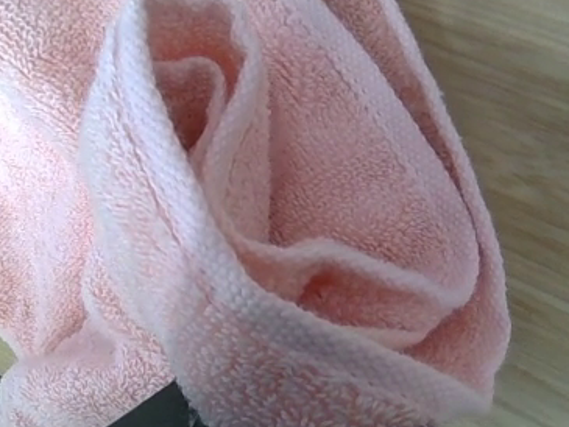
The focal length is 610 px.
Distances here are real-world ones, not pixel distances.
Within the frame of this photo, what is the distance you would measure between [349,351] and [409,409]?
1.3 cm

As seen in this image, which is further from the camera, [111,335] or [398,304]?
[111,335]

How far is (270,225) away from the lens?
0.126 m

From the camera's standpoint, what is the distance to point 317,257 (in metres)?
0.114

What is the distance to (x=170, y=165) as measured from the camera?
0.344ft

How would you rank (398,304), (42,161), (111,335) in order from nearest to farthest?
1. (398,304)
2. (111,335)
3. (42,161)

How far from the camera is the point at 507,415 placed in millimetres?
149

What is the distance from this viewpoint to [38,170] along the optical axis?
0.187m

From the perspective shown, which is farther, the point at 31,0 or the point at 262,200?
the point at 31,0

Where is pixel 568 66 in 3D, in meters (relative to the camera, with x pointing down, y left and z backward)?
(-0.028, -0.054, -0.118)

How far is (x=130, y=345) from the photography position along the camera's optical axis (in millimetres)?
156

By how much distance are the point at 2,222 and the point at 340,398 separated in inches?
6.10

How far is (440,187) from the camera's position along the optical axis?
0.127 metres

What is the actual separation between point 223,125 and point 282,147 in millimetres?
15

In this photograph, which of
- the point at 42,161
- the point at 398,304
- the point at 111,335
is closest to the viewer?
the point at 398,304

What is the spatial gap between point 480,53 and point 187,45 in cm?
5.9

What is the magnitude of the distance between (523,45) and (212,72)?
0.201 ft

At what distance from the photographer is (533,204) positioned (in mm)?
130

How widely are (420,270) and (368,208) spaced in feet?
0.054

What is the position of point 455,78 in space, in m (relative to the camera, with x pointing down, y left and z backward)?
(-0.028, -0.036, -0.130)

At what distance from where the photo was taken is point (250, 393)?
3.55 inches

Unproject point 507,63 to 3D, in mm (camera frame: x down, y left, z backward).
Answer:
(-30, -44, -124)

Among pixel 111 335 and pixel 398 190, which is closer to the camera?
pixel 398 190
